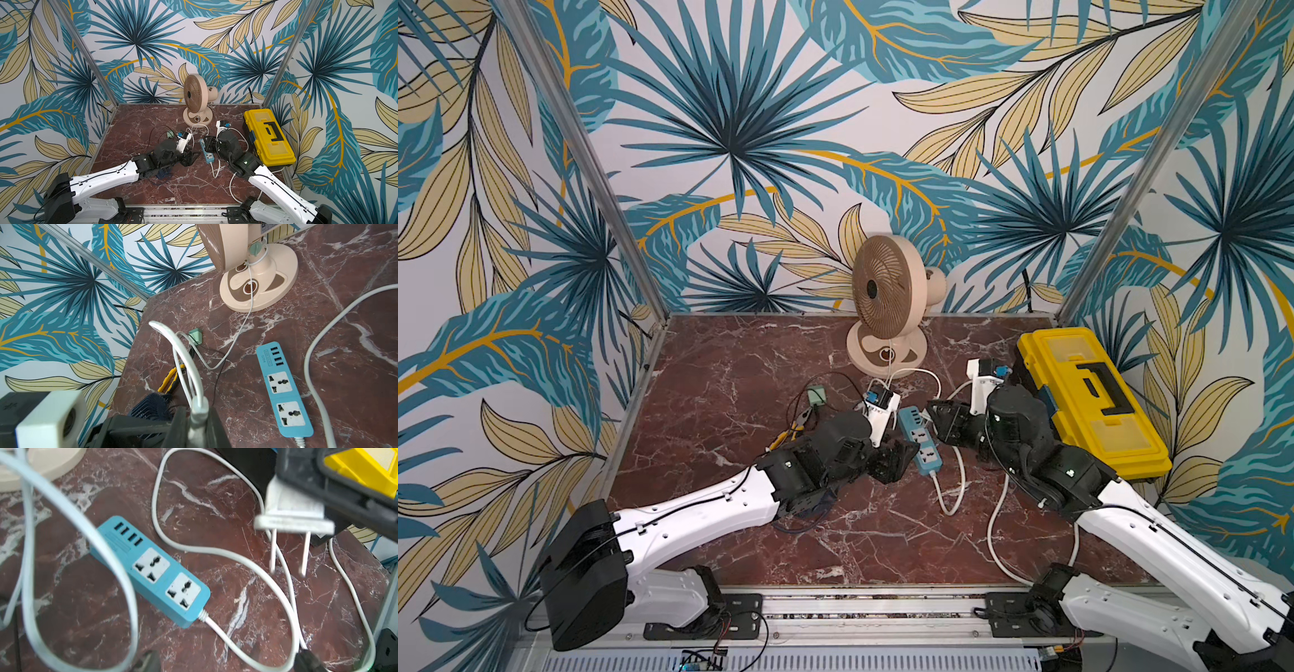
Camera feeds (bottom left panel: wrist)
* **end effector to the power strip at x=149, y=569 axial:** 0.169 metres
* **the power strip at x=149, y=569 L/R:** left
